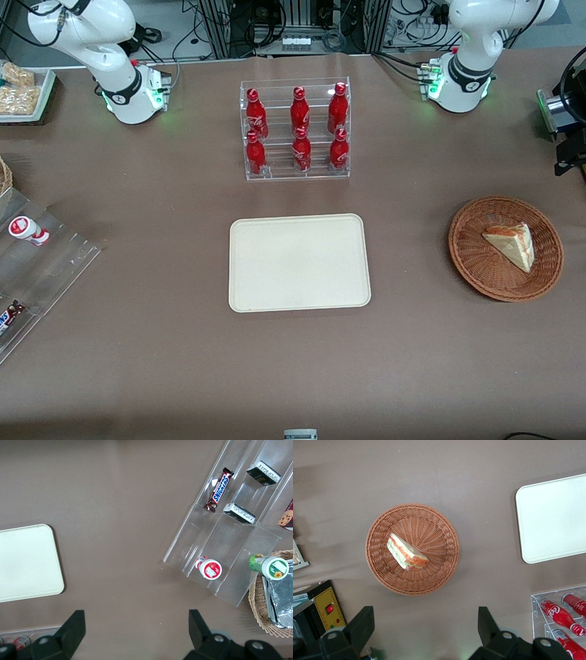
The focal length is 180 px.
### How much distance separates the camera from the cream tray at (554, 522)?
23.9 inches

### How far is the cream tray at (554, 522) from the sandwich at (406, 553)?
20.0 inches

### How far does the reddish-brown wicker basket at (439, 529) lie from the point of view of this shot?
23.0 inches

